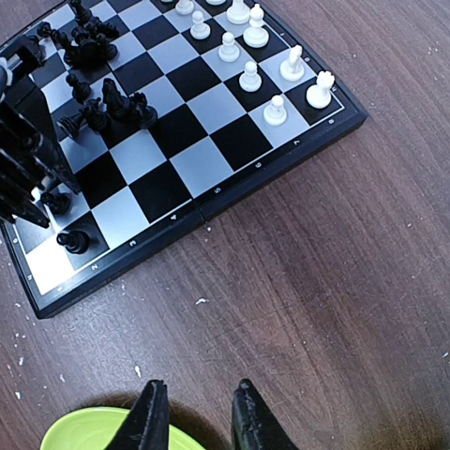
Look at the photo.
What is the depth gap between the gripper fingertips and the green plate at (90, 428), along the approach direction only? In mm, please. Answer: Approx. 54 millimetres.
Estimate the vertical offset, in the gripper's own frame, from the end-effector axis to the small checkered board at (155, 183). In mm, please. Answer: Up 27 millimetres.
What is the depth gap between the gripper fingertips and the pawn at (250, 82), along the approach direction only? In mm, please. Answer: Approx. 165 millimetres.
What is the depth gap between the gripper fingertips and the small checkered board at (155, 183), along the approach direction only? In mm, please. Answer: Approx. 140 millimetres.
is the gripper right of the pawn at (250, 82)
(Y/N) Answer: N.
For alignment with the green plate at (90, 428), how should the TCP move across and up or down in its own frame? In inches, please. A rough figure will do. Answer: Left 3 inches, then down 5 inches.
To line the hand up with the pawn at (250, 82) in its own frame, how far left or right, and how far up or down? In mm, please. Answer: Right 37 millimetres, then up 94 millimetres.
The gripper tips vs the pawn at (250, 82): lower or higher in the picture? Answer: Lower.
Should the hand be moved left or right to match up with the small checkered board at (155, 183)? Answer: Left.
